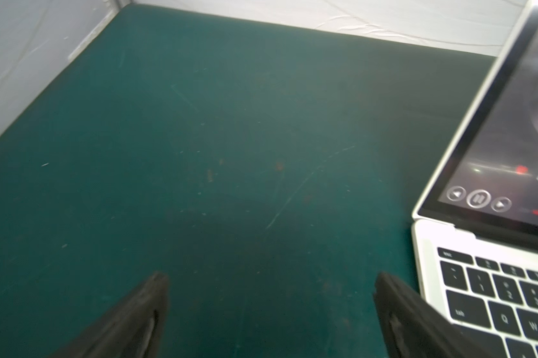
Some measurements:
Estimate the left/right move needed to align the gripper with the laptop. Answer in inches. Return JSON. Use signs: + is right.
=> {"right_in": 6.8}
What distance separates the laptop from the camera (inches)? Return JSON.
=> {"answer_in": 6.5}
